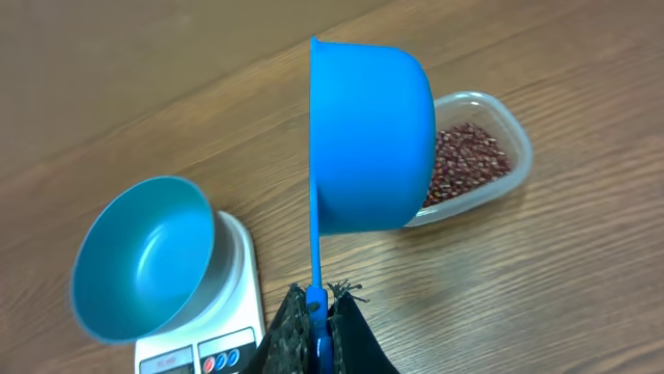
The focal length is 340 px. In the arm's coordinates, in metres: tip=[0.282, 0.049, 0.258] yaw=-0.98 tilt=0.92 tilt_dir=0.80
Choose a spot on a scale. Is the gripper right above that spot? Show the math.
Scale: pixel (211, 346)
Spot straight below the gripper: (403, 341)
Offset right in the image ≈ -0.201 m
Offset up in the image ≈ -0.006 m
Image right, in the arm's axes = (cos(yaw), sin(yaw)) = (cos(-0.98), sin(-0.98)) = (0.557, -0.830)
Image up, in the arm's axes = (-sin(yaw), cos(yaw)) = (0.830, 0.557)
Move = offset right × image right + offset up × image up = -0.201 × (0.557, -0.830) + (-0.006) × (0.830, 0.557) = (-0.117, 0.163) m
New position = tip + move = (0.282, 0.049) + (-0.117, 0.163) = (0.165, 0.212) m
Length of the move = √((-0.117)² + 0.163²) = 0.201 m
Lined up (within 0.02 m)? 0.201 ≥ 0.02, so no
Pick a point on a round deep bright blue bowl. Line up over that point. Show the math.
Round deep bright blue bowl: pixel (143, 258)
Spot straight below the gripper: (403, 341)
Offset right in the image ≈ -0.298 m
Offset up in the image ≈ 0.089 m
Image right, in the arm's axes = (cos(yaw), sin(yaw)) = (cos(-0.98), sin(-0.98)) = (0.557, -0.830)
Image up, in the arm's axes = (-sin(yaw), cos(yaw)) = (0.830, 0.557)
Move = offset right × image right + offset up × image up = -0.298 × (0.557, -0.830) + 0.089 × (0.830, 0.557) = (-0.092, 0.297) m
New position = tip + move = (0.282, 0.049) + (-0.092, 0.297) = (0.190, 0.346) m
Length of the move = √((-0.092)² + 0.297²) = 0.311 m
Lined up before moving (within 0.02 m)? 0.311 ≥ 0.02, so no
